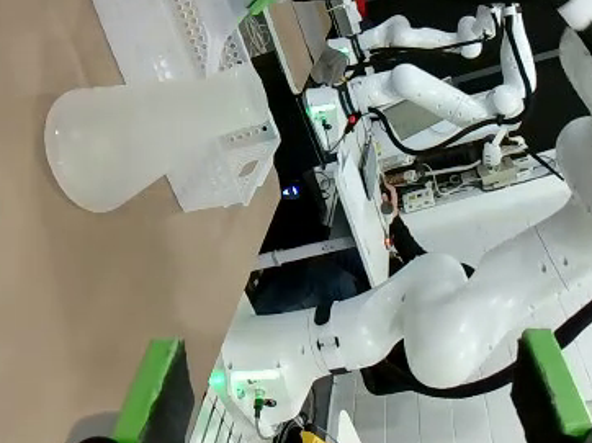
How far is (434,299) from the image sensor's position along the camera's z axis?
823 millimetres

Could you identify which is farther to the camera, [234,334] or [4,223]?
[234,334]

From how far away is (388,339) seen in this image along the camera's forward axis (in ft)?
2.86

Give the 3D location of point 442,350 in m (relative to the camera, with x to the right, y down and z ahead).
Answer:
(0.196, 0.178, 0.776)

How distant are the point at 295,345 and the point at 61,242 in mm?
519

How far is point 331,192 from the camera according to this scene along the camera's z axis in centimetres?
275.9

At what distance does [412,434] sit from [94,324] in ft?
10.12

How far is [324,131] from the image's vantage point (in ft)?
6.64

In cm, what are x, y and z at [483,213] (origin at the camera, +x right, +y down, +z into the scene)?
(155.7, -5.9, 477.3)

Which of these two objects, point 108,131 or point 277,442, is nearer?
point 108,131

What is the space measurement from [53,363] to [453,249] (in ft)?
14.33

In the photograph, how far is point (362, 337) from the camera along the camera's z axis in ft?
2.83

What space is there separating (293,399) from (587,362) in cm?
278.9

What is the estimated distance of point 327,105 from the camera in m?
1.98

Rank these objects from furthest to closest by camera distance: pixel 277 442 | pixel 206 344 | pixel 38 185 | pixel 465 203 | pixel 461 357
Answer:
pixel 465 203 > pixel 277 442 > pixel 461 357 > pixel 206 344 > pixel 38 185

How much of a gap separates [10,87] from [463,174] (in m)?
4.99

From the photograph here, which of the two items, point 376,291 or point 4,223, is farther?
point 376,291

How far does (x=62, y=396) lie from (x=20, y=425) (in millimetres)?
50

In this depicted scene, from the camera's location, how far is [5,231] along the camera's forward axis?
369 mm

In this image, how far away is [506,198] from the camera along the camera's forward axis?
478.8cm

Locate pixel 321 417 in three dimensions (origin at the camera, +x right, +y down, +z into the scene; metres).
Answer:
(0.047, 0.406, 1.181)

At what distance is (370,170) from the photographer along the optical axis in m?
2.51

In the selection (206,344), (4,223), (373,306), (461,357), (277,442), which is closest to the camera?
(4,223)
